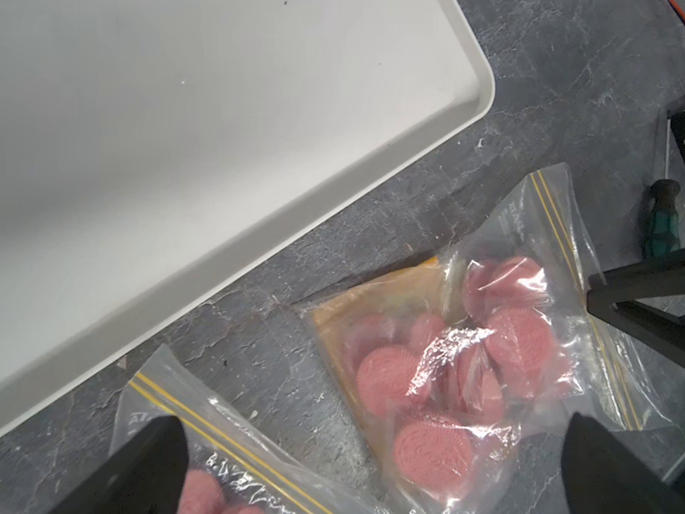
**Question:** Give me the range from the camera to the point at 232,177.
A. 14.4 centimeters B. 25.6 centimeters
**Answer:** B

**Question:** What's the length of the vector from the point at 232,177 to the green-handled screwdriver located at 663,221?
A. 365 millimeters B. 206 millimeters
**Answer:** A

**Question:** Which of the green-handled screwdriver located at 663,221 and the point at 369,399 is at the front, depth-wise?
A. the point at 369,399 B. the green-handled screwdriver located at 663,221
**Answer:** A

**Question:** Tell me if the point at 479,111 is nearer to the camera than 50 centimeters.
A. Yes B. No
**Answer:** A

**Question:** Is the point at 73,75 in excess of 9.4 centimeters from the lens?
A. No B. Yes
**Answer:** B

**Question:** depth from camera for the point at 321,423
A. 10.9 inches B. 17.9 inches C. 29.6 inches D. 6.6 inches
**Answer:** A

